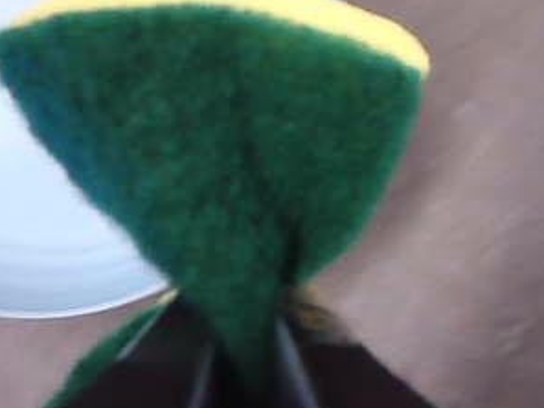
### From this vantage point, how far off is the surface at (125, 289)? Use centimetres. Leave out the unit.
37.5

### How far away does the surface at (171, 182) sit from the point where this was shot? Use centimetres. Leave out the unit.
10.6

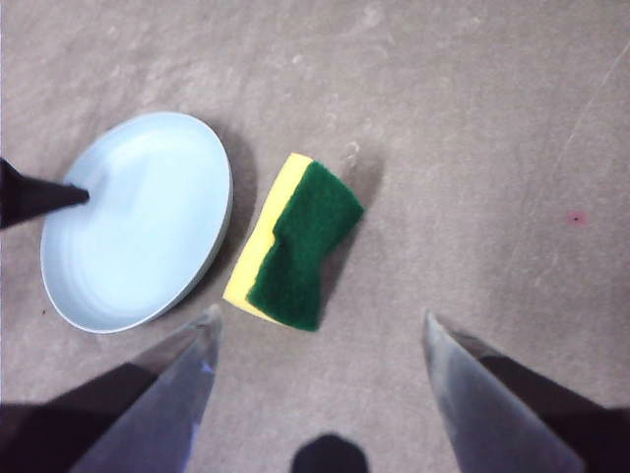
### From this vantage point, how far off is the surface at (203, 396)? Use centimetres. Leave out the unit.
11.5

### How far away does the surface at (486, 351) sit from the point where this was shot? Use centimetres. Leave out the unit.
10.4

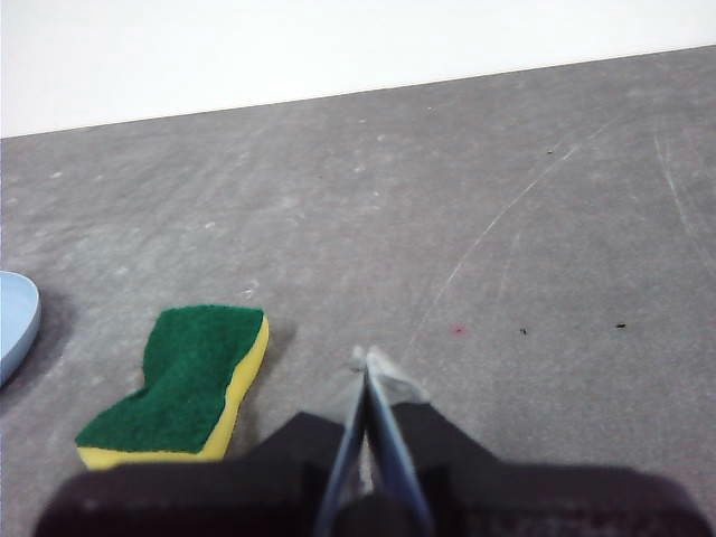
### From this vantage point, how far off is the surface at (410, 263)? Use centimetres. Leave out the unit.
36.9

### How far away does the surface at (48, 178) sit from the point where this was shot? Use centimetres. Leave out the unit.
64.6

